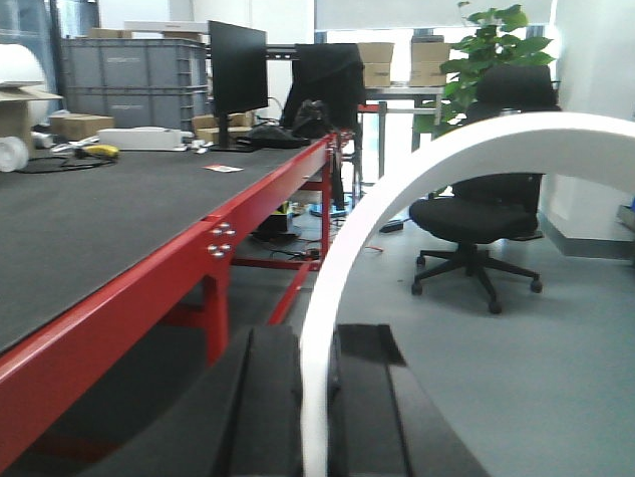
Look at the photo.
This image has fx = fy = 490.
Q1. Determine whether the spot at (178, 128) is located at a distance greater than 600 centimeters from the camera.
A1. No

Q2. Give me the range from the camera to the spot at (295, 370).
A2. 10 centimeters

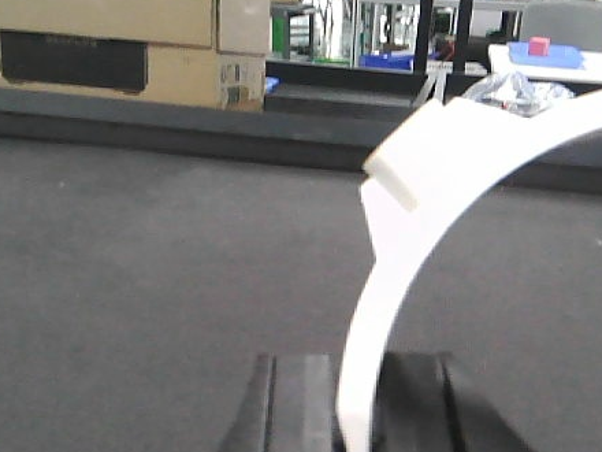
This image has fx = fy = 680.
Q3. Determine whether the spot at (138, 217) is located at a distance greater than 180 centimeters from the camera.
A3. No

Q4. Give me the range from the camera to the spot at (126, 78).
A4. 106 centimeters

